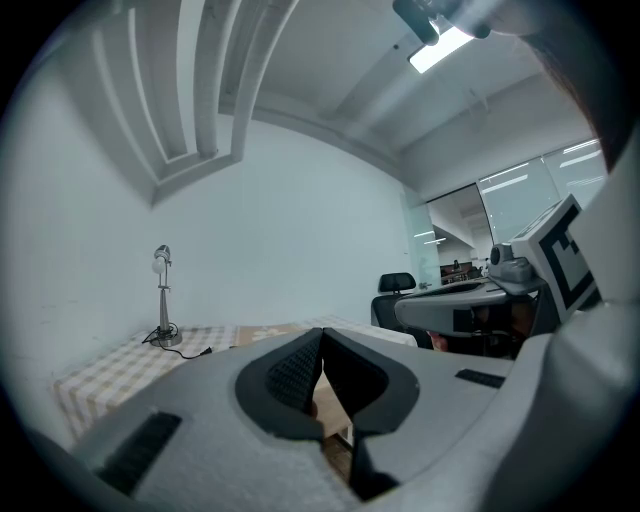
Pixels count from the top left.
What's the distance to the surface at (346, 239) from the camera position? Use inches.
That's 49.2 inches.
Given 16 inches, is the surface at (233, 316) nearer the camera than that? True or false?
false
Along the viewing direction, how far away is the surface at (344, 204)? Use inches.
Its depth is about 51.6 inches.
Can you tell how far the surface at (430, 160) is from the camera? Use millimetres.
The camera is 1998 millimetres from the surface at (430, 160).
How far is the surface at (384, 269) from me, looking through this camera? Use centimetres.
Looks like 143.4 centimetres.
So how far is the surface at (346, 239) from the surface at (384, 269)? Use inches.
My estimate is 21.2 inches.
